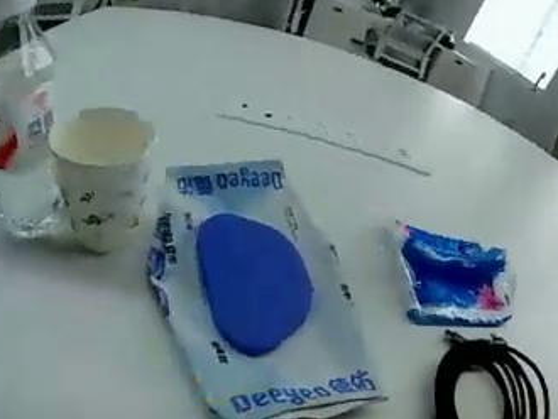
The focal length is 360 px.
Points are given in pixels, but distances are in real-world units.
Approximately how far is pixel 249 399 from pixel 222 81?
1.476 feet

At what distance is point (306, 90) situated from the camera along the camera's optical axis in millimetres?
563

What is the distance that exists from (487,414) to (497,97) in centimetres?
143.9

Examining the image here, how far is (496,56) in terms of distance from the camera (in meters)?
3.109

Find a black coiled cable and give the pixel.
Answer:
(491, 406)

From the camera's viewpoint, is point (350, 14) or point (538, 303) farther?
point (350, 14)

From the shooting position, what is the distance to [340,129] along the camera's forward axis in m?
0.481

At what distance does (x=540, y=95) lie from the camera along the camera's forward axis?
2425 millimetres

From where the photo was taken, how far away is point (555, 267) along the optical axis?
41.0 cm

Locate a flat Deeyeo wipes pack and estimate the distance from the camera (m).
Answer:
[259,293], 0.223 m

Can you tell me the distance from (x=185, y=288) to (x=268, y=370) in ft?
0.240

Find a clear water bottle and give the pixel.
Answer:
[14, 115]

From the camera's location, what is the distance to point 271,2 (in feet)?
3.078

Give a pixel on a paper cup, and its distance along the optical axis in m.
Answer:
(103, 174), 0.179 m

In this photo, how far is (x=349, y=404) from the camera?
0.171 m

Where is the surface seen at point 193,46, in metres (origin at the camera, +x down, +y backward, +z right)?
(-0.313, -0.615, -0.163)

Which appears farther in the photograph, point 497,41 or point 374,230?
point 497,41

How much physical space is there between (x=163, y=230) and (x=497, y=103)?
1490 mm

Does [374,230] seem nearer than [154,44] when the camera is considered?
Yes

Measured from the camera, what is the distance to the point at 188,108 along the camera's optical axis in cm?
41.1

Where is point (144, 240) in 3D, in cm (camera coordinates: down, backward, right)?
(1.9, -24.5, -9.7)

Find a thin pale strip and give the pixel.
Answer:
[350,147]
